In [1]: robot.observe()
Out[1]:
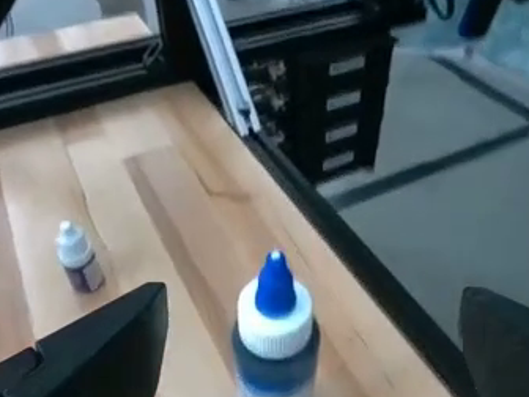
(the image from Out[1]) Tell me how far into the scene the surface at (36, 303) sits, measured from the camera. 11.8 inches.
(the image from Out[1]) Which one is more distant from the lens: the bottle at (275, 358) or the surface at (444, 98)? The surface at (444, 98).
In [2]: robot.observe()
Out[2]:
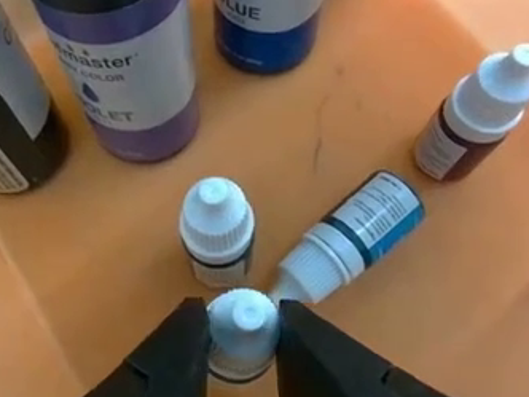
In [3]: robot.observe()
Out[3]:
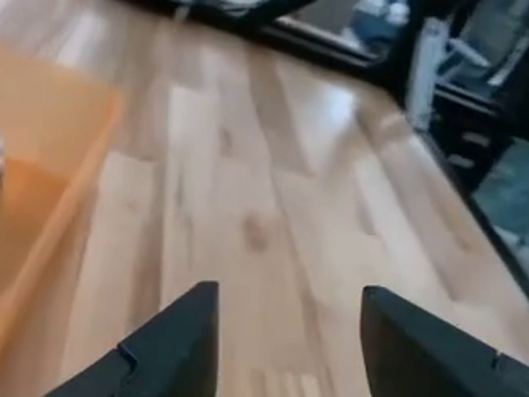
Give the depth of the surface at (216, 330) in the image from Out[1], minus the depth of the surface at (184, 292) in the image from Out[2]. 5.4 inches.
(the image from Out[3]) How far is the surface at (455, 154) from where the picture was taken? 32.5 inches.
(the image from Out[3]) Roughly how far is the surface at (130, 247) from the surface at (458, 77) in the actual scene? 24.9 inches.
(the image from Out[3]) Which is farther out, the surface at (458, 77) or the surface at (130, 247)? The surface at (458, 77).
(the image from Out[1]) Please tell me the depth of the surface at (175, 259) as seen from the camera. 12.8 inches.
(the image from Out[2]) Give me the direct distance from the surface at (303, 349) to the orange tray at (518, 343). 3.6 inches.
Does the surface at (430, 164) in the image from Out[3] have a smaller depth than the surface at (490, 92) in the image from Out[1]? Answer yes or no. Yes.
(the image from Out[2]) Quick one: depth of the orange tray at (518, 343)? 5.8 inches.
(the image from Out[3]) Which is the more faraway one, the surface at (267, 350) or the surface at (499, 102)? The surface at (499, 102).
